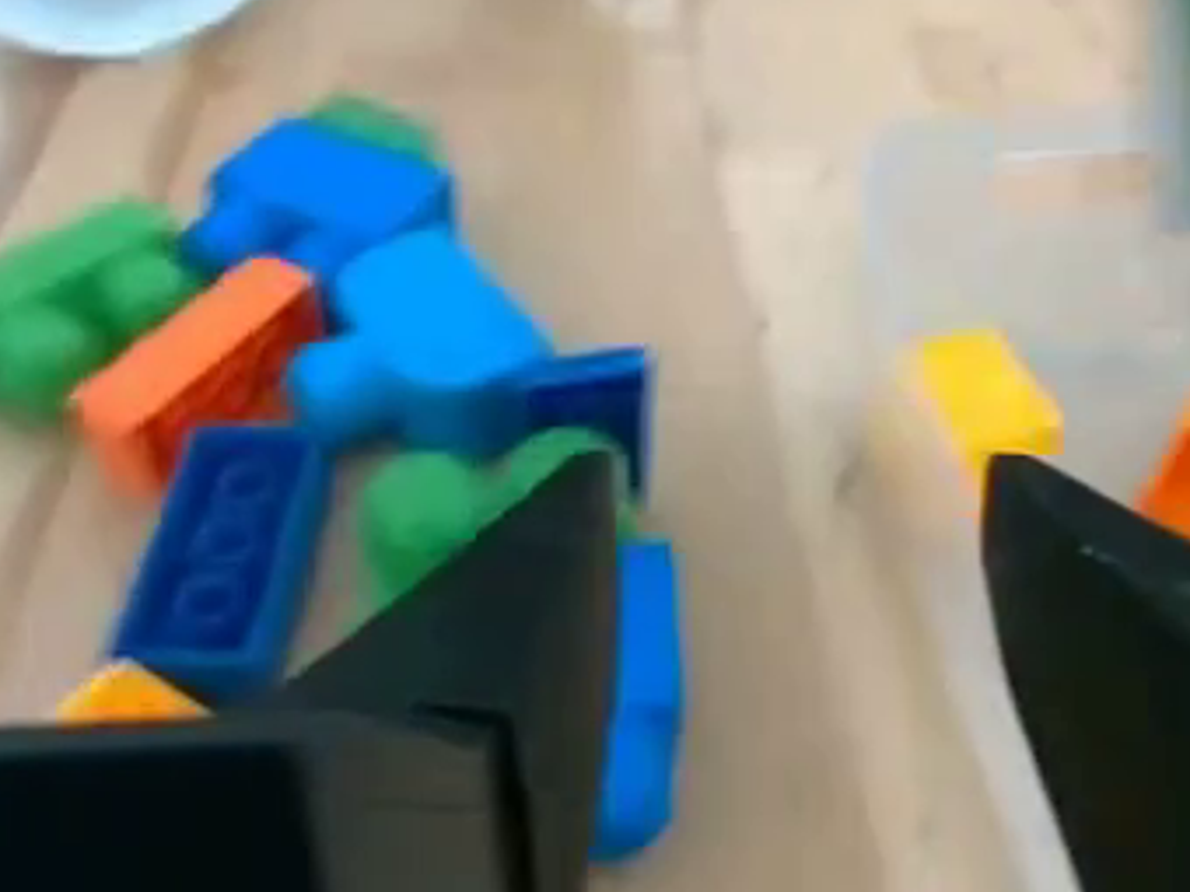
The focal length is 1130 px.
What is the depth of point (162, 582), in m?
0.240
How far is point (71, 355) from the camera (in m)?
0.291
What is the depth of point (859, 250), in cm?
38.5
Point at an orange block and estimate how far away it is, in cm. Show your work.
Location: (197, 369)
Opposite edges: (102, 456), (314, 295)
Size in pixels = sqrt((314 - 102)^2 + (456 - 295)^2) = 266 px
Actual size ≈ 6.5 cm
Depth = focal length * actual size / size in pixels = 1130 * 6.5 / 266 = 27.6 cm
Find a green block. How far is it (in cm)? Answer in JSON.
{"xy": [75, 288], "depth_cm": 30.1}
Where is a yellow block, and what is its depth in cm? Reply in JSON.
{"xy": [992, 404], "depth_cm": 27.3}
